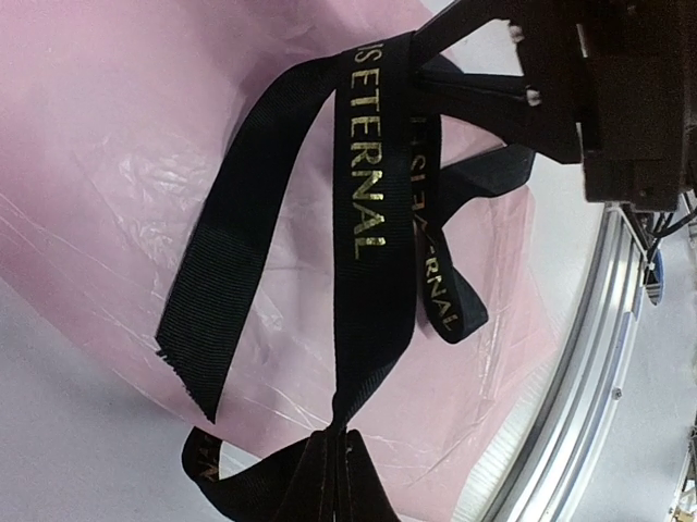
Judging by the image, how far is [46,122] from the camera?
0.117 m

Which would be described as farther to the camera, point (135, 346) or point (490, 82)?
point (135, 346)

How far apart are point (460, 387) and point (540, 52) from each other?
0.169 meters

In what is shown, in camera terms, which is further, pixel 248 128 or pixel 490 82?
pixel 248 128

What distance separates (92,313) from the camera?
12.2 cm

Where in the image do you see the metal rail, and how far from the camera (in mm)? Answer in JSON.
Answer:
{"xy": [604, 360], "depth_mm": 250}

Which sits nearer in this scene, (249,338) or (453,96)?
(453,96)

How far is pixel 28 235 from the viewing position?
0.114 metres

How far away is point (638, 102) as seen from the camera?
6.0cm

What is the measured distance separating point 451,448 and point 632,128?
182 mm

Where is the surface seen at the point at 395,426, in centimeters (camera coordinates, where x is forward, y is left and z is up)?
(16.7, -2.8, -8.5)

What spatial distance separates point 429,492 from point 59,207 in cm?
22.8

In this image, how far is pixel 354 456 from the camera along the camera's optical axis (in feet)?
0.248

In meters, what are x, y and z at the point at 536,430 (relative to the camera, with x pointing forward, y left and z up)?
(0.213, -0.137, -0.122)

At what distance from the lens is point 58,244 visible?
118mm

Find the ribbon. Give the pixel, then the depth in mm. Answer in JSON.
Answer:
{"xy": [365, 196], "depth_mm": 119}

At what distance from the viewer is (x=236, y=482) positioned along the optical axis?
101mm

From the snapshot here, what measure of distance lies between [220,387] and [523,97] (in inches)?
5.77

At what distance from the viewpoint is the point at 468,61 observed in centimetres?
23.8
